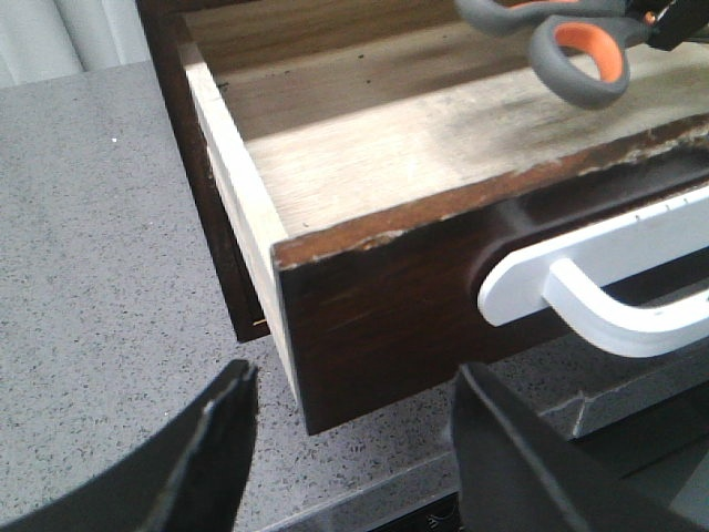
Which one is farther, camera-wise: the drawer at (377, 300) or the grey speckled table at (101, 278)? The grey speckled table
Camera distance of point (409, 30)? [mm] 359 millimetres
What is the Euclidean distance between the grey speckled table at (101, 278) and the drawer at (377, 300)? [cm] 32.1 centimetres
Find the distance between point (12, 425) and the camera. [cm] 31.1 centimetres
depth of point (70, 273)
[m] 0.405 metres
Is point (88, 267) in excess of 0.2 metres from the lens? Yep
